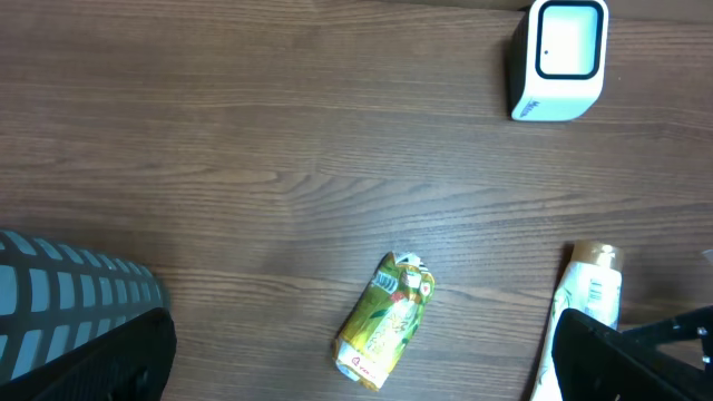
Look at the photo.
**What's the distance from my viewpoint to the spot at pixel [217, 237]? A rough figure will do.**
17 inches.

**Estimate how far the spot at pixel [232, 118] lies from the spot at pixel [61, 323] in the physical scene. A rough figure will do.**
12 inches.

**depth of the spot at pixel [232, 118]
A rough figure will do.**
18 inches.

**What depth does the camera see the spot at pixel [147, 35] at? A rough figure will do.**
19 inches.

